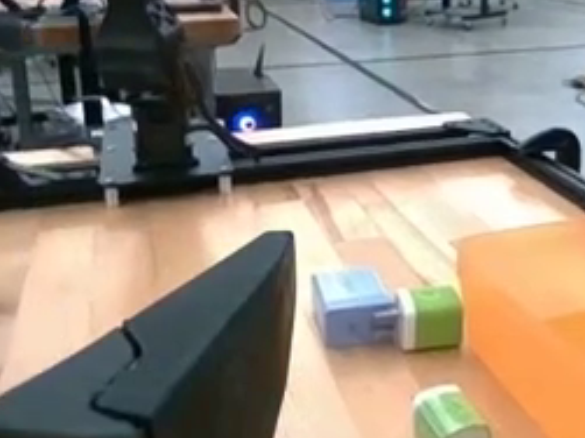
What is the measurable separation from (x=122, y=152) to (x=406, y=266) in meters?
0.357

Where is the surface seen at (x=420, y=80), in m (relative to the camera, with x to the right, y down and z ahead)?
(0.801, -0.863, 4.603)

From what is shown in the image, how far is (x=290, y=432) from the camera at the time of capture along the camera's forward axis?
0.424 meters

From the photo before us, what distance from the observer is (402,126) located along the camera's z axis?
89.2 centimetres

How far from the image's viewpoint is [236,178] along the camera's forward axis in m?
0.778

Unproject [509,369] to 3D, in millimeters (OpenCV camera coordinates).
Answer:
(124, 85, 431)

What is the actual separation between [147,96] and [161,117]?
24 mm

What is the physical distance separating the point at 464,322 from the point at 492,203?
0.822 ft

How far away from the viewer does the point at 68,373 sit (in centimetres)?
7.0

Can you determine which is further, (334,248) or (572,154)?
(572,154)

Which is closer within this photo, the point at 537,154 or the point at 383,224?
the point at 383,224

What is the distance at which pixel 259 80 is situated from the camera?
2993 millimetres

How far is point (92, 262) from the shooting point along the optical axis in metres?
0.633

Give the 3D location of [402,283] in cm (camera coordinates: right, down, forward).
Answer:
(8.3, 4.7, 56.9)

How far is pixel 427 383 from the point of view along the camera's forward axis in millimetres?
454

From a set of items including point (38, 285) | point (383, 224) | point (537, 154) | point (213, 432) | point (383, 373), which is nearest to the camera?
point (213, 432)

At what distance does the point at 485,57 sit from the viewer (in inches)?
202.05

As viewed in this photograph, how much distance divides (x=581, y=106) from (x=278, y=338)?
14.380 ft

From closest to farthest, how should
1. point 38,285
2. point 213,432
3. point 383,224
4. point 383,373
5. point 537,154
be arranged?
1. point 213,432
2. point 383,373
3. point 38,285
4. point 383,224
5. point 537,154

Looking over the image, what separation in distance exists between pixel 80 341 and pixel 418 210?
0.317 m

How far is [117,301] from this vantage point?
0.569 metres

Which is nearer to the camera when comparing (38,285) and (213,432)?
(213,432)

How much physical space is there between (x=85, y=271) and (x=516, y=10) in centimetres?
617.1
